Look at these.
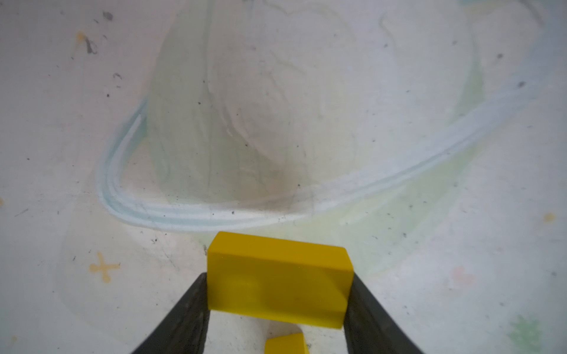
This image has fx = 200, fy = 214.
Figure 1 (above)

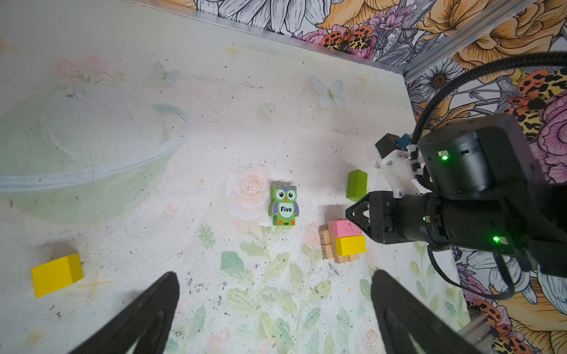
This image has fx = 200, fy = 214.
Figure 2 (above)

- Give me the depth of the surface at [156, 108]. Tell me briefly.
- 33.2 centimeters.
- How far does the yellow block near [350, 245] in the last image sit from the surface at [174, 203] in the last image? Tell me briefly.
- ~31.3 centimeters
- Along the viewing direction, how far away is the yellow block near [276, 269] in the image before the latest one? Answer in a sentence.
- The camera is 8.2 centimeters from the yellow block near [276, 269] in the image before the latest one.
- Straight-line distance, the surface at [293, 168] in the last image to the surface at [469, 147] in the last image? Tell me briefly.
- Estimated: 27.3 centimeters.
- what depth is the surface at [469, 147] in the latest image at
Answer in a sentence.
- The surface at [469, 147] in the latest image sits about 17.6 centimeters away.
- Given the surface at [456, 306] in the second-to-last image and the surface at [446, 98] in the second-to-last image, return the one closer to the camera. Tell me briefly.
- Looks like the surface at [446, 98] in the second-to-last image.
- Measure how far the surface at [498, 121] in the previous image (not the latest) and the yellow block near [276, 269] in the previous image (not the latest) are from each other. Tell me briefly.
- Roughly 14.4 centimeters.
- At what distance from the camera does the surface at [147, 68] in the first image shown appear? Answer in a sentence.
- The camera is 11.7 centimeters from the surface at [147, 68] in the first image shown.
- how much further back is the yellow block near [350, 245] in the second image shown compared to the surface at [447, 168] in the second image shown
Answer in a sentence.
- The gap is 18.0 centimeters.
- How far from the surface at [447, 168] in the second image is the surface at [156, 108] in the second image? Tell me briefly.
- Approximately 40.0 centimeters.
